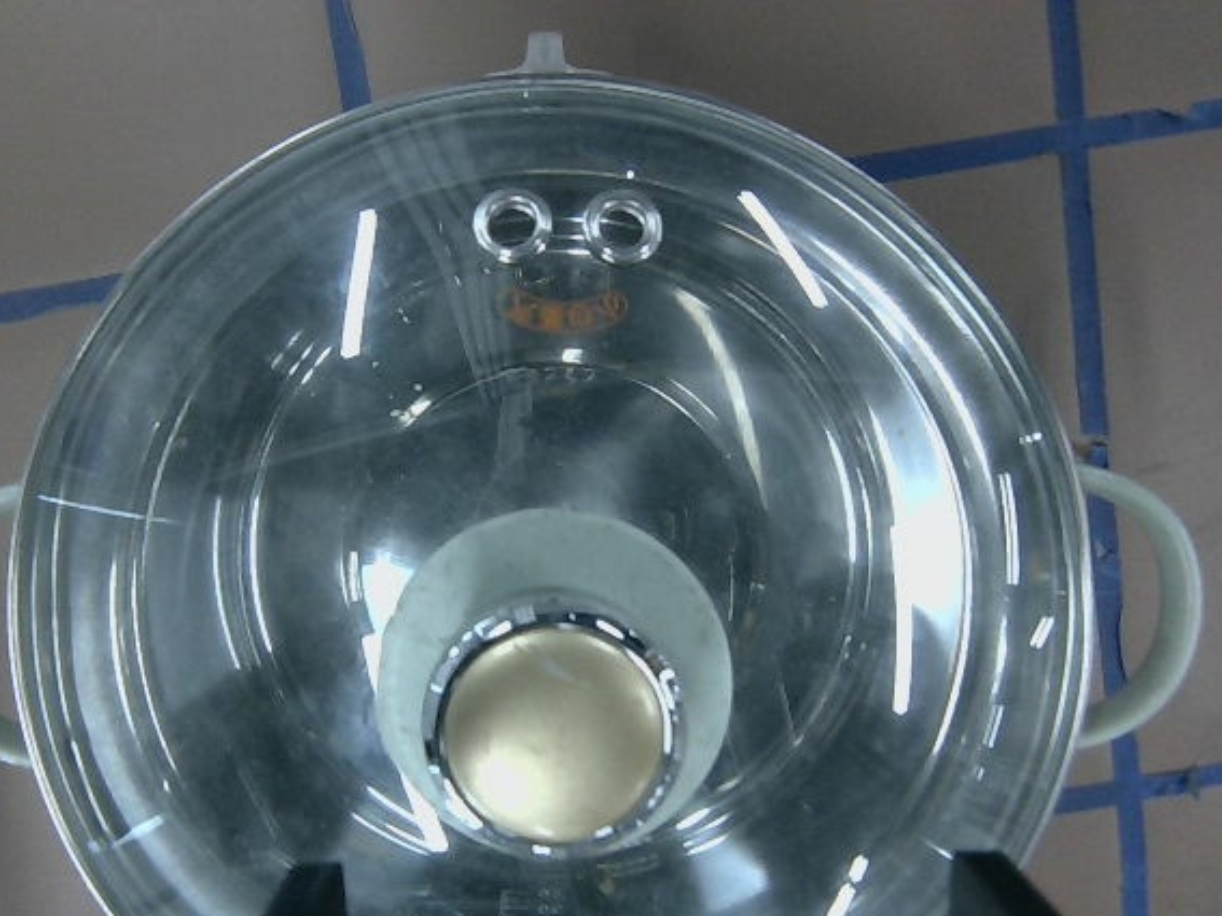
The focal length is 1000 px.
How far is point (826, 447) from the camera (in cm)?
26.7
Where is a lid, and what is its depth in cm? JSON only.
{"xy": [276, 458], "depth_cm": 26.0}
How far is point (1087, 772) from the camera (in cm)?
37.2
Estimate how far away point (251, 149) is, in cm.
34.3
